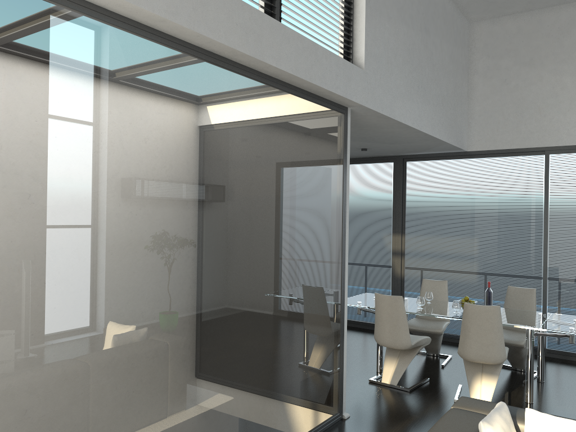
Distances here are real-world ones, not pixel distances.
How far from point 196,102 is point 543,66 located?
5449 mm

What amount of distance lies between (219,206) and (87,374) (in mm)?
1175

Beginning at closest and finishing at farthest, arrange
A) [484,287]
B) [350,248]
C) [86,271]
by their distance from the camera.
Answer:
[86,271]
[484,287]
[350,248]

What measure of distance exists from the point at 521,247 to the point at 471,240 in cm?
66

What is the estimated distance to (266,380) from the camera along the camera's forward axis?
3.41 m

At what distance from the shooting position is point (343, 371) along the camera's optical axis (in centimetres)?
434

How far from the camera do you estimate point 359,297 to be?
247 inches

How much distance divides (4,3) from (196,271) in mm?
1564

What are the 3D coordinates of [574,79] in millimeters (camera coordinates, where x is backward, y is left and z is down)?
(-6271, -3603, -1722)

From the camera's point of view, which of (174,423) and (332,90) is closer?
(174,423)

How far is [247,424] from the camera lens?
3250 millimetres

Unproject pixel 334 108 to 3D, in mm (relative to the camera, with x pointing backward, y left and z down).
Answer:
(-4146, -390, -891)

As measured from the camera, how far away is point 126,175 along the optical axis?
2440 millimetres

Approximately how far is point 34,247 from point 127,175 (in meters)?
0.57

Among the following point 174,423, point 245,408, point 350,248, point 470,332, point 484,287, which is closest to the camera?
point 174,423

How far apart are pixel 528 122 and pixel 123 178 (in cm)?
583

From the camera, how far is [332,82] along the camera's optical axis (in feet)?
12.5

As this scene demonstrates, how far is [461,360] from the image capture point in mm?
6156

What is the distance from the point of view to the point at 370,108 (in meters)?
4.37

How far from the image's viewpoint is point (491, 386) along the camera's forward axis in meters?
4.73

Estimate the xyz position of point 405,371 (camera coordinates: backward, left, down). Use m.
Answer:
(-5.69, -1.34, 1.77)

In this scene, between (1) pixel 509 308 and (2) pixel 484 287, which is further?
(2) pixel 484 287

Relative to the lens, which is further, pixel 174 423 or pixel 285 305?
pixel 285 305
